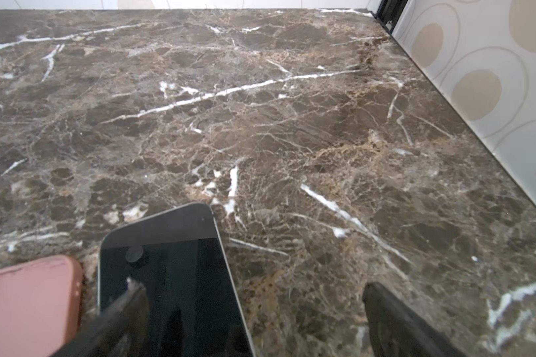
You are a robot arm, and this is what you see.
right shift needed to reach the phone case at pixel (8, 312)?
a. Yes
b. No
b.
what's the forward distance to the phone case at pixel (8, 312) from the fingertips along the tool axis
1.2 cm
